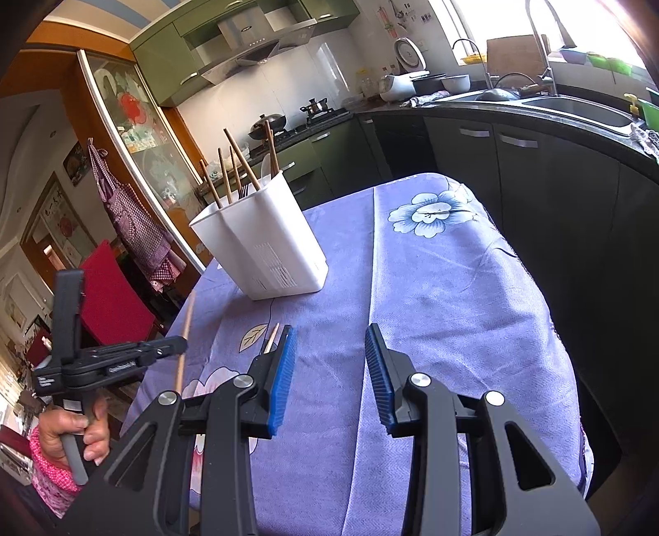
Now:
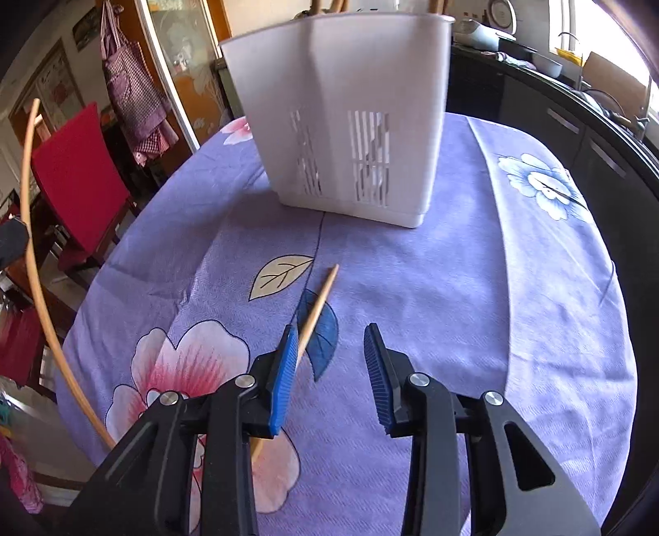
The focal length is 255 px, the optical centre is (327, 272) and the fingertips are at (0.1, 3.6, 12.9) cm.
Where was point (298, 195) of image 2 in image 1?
[258, 293]
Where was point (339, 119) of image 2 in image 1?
[253, 252]
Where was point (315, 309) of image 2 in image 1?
[267, 348]
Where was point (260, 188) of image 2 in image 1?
[240, 294]
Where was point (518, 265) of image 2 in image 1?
[384, 285]
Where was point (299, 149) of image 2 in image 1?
[245, 272]
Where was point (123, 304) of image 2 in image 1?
[171, 375]
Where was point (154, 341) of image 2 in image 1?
[192, 386]
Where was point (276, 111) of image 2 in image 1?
[227, 256]
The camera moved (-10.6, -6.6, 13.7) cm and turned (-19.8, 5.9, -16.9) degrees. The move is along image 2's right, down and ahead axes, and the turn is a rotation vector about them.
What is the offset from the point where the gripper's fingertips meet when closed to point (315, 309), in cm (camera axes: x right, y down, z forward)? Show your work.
Same point in image 1: (267, 348)
Lens distortion: too large to triangulate
Depth ≈ 16.4 cm
Right of the camera = (x - centre x) · depth / focal length = (315 - 327) · 16.4 / 255 = -0.8 cm
Down from the camera = (y - centre y) · depth / focal length = (309 - 272) · 16.4 / 255 = 2.4 cm
From the fingertips = (right, down, depth) - fingertips = (-0.8, 2.4, 16.4) - (0.1, 3.6, 12.9) = (-0.9, -1.2, 3.5) cm
Between the fingers? no
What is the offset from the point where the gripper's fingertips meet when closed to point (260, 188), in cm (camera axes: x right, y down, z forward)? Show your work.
Same point in image 1: (240, 294)
Lens distortion: small
Without the rotation = (240, 294) rotated by (19.8, -5.9, 16.9) degrees = (215, 171)
Parallax in x = 215 - 260 = -45 px
Pixels from centre = 215 - 327 = -112 px
Depth = (focal length · move right - pixels from centre · move ahead) / parallax = (255 · (-10.6) - (-112) · 13.7) / (-45) = (-2703 - (-1534.4)) / (-45) = -1168.6 / (-45) = 26.0 cm
Right of the camera ≈ -7.3 cm
Down from the camera ≈ -9.2 cm
From the fingertips = (right, down, depth) - fingertips = (-7.3, -9.2, 26.0) - (0.1, 3.6, 12.9) = (-7.4, -12.8, 13.1) cm
Between the fingers? no
